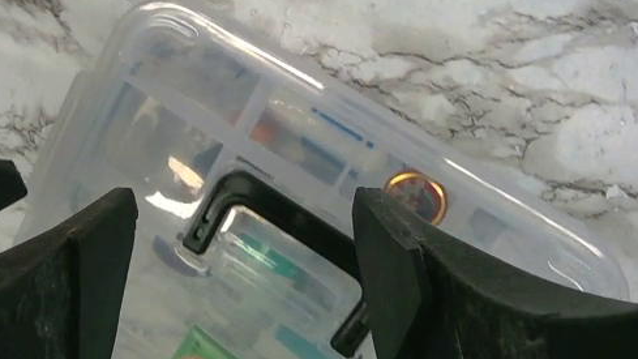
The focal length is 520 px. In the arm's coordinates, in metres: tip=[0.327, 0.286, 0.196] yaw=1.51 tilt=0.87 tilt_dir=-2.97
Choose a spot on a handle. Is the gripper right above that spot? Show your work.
Handle: at (278, 209)
Where the gripper would land: (280, 175)
Offset right in the image ≈ -0.001 m
Offset up in the image ≈ -0.013 m
Image right, in the arm's axes = (cos(yaw), sin(yaw)) = (cos(1.51), sin(1.51)) = (0.061, 0.998)
Image up, in the arm's axes = (-sin(yaw), cos(yaw)) = (-0.998, 0.061)
Move = offset right × image right + offset up × image up = -0.001 × (0.061, 0.998) + (-0.013) × (-0.998, 0.061) = (0.013, -0.002) m
New position = tip + move = (0.327, 0.286) + (0.013, -0.002) = (0.340, 0.284) m
Distance to move = √(0.013² + (-0.002)²) = 0.013 m
Lined up (within 0.02 m)? 0.013 < 0.02, so yes
